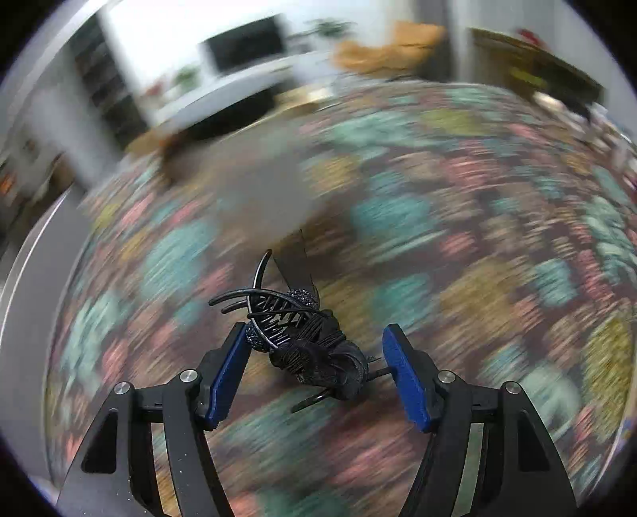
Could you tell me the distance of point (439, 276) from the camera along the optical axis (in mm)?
132

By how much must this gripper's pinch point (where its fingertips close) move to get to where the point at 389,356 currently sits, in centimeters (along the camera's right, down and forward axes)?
(2.9, 0.2, -3.5)

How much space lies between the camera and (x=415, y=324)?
0.120m

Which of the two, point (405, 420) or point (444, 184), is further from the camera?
point (444, 184)

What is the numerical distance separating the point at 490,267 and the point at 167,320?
0.224 metres

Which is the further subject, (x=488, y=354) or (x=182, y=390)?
(x=488, y=354)

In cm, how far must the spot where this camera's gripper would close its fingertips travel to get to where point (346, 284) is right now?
3.3

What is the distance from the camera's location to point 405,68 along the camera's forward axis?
1.212 m

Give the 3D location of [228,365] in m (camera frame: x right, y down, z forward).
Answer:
(-0.032, 0.037, 0.081)

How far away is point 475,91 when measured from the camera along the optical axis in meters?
0.304

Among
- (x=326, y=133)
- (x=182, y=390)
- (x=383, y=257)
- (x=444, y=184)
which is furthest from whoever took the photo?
(x=326, y=133)

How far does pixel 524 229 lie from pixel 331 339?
0.539 feet

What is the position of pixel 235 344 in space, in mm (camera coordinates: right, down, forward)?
(-33, 33, 93)

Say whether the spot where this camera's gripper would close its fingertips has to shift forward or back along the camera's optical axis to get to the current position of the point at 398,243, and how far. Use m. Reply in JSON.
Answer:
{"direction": "forward", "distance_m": 0.022}

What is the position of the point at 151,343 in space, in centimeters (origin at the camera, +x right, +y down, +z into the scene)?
(-12.2, 5.9, 14.7)

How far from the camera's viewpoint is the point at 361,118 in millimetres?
266

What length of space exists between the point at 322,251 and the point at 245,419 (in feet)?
0.371

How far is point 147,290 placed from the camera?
177 mm

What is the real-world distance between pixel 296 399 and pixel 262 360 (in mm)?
29

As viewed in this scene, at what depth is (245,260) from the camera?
0.171 m

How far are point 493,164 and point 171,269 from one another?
314 millimetres

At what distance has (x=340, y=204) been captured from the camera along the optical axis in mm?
183

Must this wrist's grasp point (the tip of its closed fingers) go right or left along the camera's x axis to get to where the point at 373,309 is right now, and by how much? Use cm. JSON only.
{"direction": "right", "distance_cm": 3.0}

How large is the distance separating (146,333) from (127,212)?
0.234 m

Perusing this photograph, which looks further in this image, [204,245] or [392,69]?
[392,69]

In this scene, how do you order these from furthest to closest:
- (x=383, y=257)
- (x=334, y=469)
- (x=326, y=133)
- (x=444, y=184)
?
(x=326, y=133)
(x=444, y=184)
(x=383, y=257)
(x=334, y=469)

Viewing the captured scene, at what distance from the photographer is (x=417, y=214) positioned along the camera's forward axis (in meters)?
0.162
